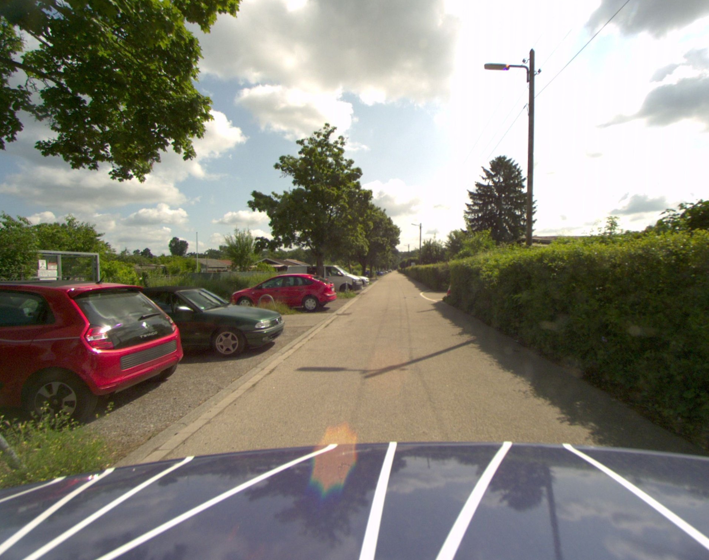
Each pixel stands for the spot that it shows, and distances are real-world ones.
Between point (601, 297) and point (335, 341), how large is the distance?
18.7ft

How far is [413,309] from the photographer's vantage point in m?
13.4

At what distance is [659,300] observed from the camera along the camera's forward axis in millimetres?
3121

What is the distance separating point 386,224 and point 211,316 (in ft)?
129

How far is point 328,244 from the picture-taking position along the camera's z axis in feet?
64.2

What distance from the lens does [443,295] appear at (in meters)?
18.7

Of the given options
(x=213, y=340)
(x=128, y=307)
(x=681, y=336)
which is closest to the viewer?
(x=681, y=336)

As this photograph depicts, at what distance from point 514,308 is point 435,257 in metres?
44.1

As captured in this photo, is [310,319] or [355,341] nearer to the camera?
[355,341]

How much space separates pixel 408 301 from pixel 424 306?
217 cm

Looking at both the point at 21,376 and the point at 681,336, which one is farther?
the point at 21,376

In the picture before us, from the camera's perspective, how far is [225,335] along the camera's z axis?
259 inches

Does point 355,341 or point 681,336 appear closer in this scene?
point 681,336

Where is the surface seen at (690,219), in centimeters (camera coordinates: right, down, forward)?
(417, -75, 371)

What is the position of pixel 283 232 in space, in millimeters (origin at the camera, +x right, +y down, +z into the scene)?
(-3470, -2450, 17672)

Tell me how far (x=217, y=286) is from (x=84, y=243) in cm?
635

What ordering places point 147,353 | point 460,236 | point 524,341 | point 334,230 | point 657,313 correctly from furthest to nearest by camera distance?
point 460,236 > point 334,230 > point 524,341 > point 147,353 > point 657,313

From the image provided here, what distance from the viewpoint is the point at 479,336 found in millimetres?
7840

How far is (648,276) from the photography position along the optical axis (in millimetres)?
3240

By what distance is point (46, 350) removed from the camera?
3.93m

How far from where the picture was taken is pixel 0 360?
12.9 ft

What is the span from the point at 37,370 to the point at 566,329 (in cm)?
655

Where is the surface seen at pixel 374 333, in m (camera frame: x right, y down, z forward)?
(0.60, 1.40, 8.83)
